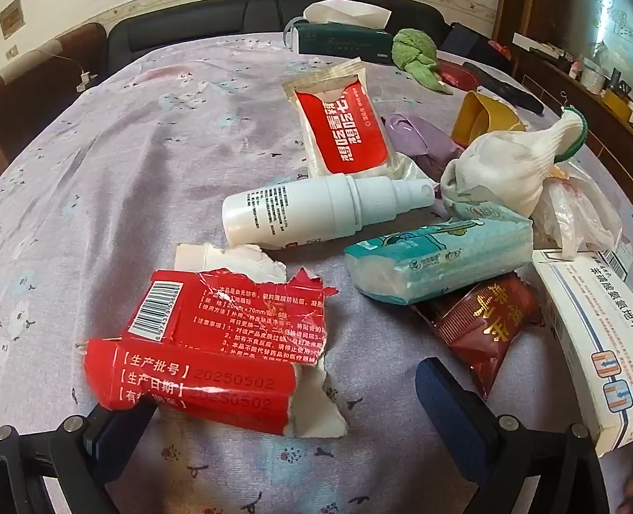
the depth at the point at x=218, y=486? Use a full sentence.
As far as I can tell, the point at x=218, y=486 is 0.078 m from the camera.
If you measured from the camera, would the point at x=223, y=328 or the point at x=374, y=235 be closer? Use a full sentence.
In the comparison between the point at x=223, y=328 and the point at x=374, y=235, the closer to the camera is the point at x=223, y=328.
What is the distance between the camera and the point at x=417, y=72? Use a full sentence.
The point at x=417, y=72 has a depth from the camera of 0.326 m.
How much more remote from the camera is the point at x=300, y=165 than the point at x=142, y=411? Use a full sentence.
The camera's distance to the point at x=300, y=165 is greater than its distance to the point at x=142, y=411 by 0.116 m.
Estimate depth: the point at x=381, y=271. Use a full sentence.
The distance from the camera to the point at x=381, y=271 comes out to 0.102 m.
